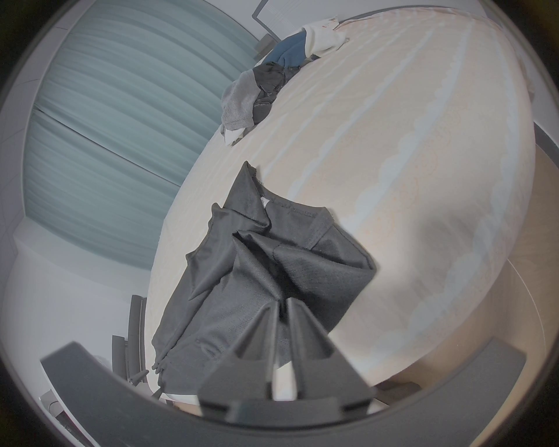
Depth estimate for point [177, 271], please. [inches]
approx. 14 in
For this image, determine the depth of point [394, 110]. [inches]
approx. 4 in
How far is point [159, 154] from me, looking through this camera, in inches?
approx. 46 in
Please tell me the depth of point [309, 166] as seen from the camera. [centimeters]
approx. 16 cm
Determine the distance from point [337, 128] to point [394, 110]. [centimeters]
approx. 6 cm
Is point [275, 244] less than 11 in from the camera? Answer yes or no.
yes
